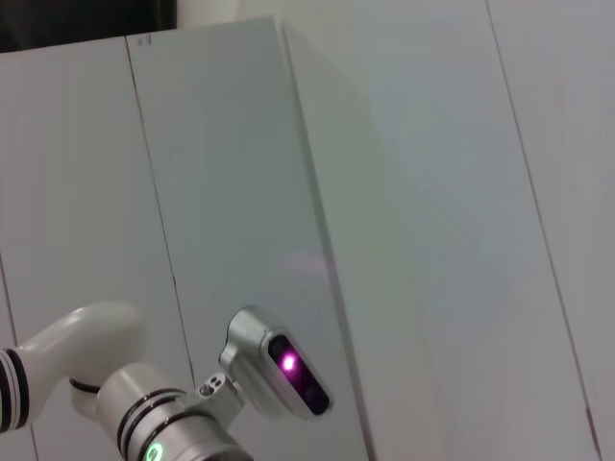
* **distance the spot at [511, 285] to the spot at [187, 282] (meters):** 0.846
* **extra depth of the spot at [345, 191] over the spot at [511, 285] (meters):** 0.446
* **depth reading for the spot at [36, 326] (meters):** 1.300
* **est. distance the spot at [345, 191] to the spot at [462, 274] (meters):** 0.394
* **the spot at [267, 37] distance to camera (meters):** 1.299
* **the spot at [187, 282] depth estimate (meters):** 1.309
